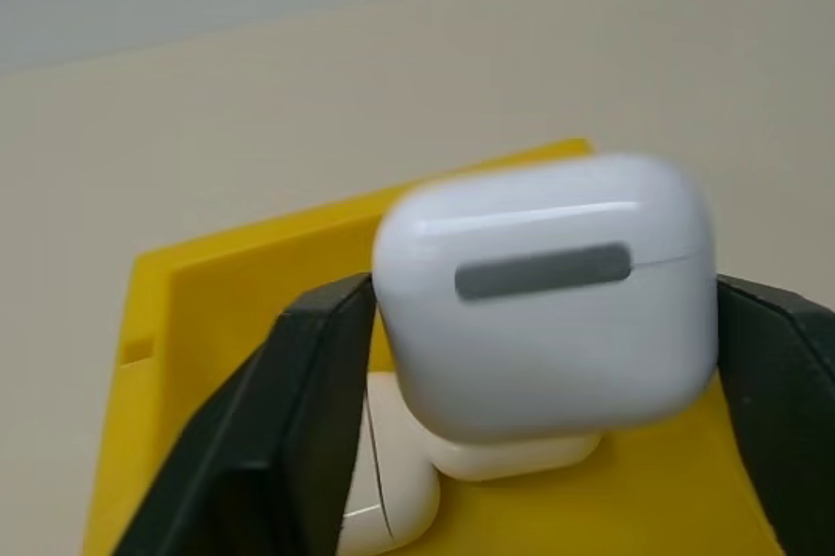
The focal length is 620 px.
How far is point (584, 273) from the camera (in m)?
0.085
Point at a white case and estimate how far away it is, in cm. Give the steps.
Position in the image: (547, 296)
Endpoints: (393, 349), (714, 269)
Span in the image = √((714 − 393)² + (349 − 269)²) = 331 px
Physical span ≈ 4.7 cm
Distance from the camera = focal length × physical span / span in the image = 620 × 4.7 / 331 = 8.8 cm
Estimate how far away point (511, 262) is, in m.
0.085
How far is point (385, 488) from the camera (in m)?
0.145
